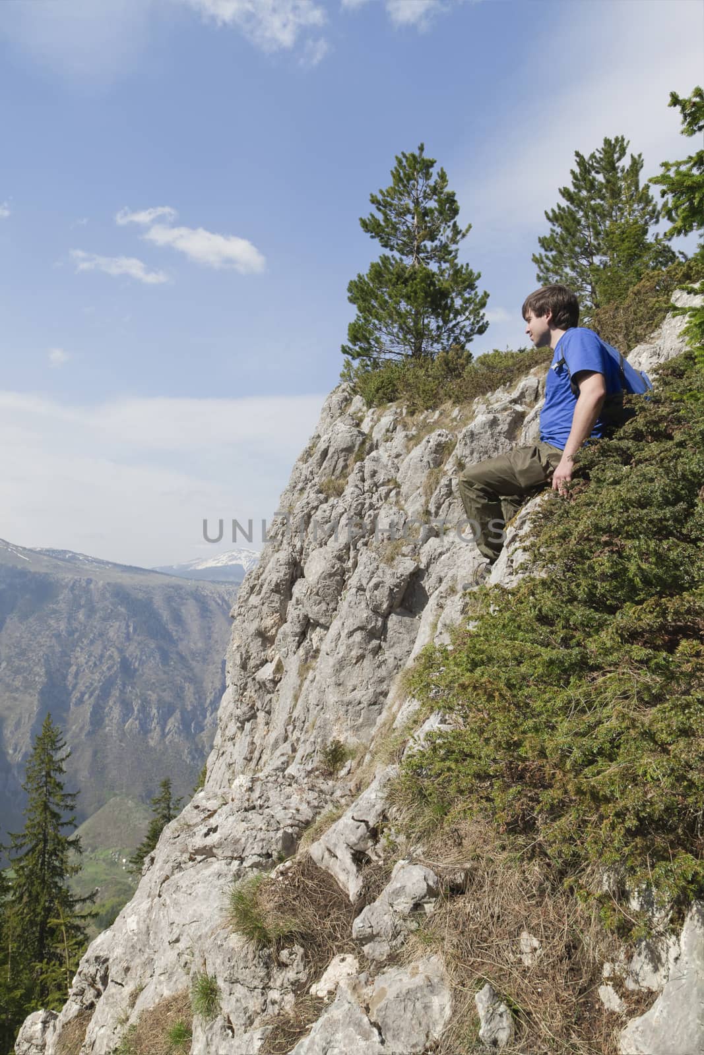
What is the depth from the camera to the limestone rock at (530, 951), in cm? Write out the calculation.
Edge pixels: (525, 930), (530, 967)
True size across the view: about 23.1 cm
Size in pixels = sqrt((530 - 525)^2 + (967 - 930)^2) = 37 px
Focal length: about 550 px
Depth = focal length * true size / size in pixels = 550 * 23.1 / 37 = 343.4 cm
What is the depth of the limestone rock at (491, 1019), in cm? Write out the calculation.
Edge pixels: (488, 983), (495, 1047)
True size across the view: about 36.4 cm
Size in pixels = sqrt((495 - 488)^2 + (1047 - 983)^2) = 64 px
Depth = focal length * true size / size in pixels = 550 * 36.4 / 64 = 312.8 cm
